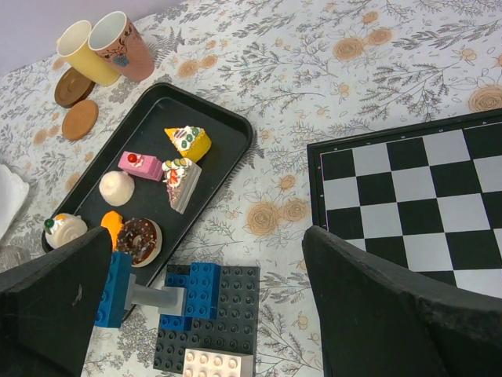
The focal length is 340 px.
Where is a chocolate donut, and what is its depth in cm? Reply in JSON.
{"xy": [140, 236], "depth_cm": 47.6}
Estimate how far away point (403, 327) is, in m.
0.073
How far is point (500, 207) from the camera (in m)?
0.308
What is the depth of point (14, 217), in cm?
63.0
